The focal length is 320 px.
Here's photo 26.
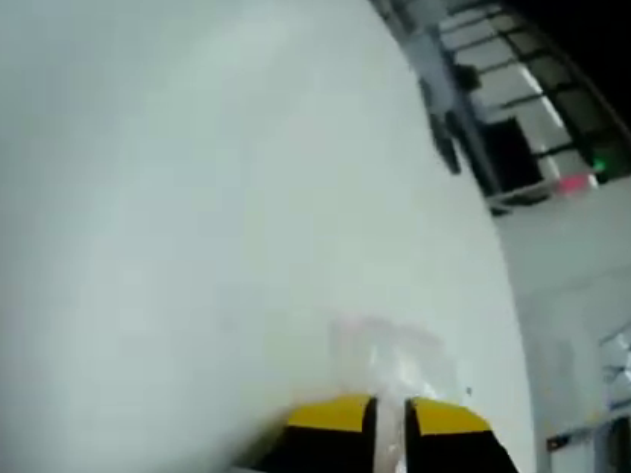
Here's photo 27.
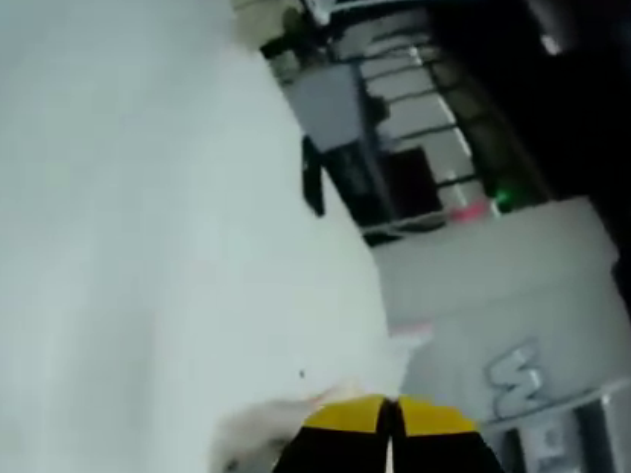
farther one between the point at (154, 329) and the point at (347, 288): point at (347, 288)
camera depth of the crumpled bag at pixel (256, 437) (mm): 253
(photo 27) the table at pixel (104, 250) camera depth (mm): 178
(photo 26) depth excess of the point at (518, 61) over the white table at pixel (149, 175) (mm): 3244
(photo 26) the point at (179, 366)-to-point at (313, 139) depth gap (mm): 86
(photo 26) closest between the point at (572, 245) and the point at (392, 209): point at (392, 209)
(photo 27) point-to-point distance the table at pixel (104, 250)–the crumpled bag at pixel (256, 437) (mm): 204
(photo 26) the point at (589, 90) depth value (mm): 2502
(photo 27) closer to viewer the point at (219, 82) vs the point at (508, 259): point at (219, 82)
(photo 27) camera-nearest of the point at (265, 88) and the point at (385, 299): point at (265, 88)
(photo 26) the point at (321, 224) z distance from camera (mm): 140
